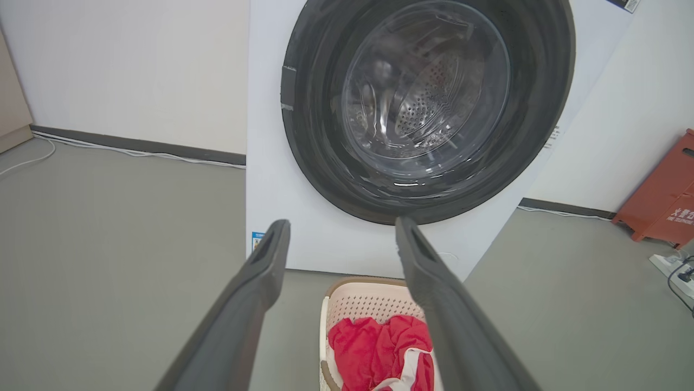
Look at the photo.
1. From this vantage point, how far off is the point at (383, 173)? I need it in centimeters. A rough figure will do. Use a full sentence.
In camera coordinates, the point at (383, 173) has a depth of 53 cm.
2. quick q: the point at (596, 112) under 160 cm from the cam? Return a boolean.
True
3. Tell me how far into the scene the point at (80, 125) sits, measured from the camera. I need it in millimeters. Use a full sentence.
The z-distance from the camera to the point at (80, 125) is 979 mm.
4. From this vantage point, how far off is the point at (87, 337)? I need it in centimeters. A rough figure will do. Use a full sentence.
The estimated depth of the point at (87, 337) from the camera is 47 cm.
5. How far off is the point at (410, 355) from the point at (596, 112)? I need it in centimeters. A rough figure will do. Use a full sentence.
The actual distance between the point at (596, 112) and the point at (410, 355) is close to 113 cm.
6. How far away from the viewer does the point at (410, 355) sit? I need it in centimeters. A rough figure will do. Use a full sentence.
From the viewpoint of this photo, the point at (410, 355) is 46 cm away.
